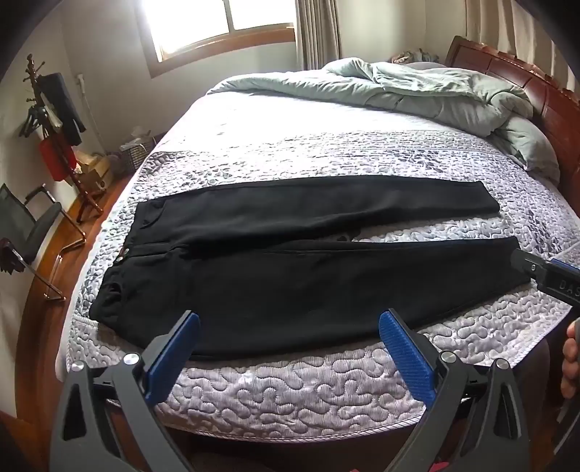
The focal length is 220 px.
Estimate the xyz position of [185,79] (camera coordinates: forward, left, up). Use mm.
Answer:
(1490, 979, 1578)

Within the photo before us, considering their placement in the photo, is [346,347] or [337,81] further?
[337,81]

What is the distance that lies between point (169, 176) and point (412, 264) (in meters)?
0.679

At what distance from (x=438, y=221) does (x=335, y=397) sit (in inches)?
14.68

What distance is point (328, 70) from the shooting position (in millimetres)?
1094

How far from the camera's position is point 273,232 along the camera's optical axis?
14.94 inches

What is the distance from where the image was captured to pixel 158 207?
0.469 metres

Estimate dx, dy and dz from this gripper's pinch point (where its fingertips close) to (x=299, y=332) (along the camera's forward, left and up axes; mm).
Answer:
(150, -14, -78)

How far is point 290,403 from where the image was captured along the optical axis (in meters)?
0.225

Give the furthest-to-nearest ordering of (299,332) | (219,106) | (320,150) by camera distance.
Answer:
(219,106), (320,150), (299,332)

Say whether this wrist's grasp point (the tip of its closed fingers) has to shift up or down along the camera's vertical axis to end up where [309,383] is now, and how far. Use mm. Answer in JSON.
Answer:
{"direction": "down", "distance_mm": 134}

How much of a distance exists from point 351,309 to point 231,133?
779 millimetres

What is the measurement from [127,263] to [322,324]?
1.251 ft

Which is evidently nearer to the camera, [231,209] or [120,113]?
[231,209]

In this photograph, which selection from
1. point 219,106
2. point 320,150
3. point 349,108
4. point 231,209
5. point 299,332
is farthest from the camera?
point 219,106

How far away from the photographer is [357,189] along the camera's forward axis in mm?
445

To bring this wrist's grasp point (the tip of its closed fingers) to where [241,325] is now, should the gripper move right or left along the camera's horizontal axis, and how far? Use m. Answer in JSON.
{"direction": "left", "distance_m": 0.066}

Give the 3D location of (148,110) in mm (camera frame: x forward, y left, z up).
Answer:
(1603, 1430, 1387)

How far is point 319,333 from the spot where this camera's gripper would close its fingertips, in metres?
0.171

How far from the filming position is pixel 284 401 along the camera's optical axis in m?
0.227

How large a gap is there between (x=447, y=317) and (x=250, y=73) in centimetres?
218.9

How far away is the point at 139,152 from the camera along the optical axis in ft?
5.396

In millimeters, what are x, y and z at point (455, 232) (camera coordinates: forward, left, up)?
(353, -329, 30)

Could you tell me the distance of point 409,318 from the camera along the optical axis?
277 mm

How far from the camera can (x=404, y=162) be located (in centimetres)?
51.4

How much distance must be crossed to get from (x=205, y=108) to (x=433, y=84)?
3.967ft

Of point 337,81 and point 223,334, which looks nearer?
point 223,334
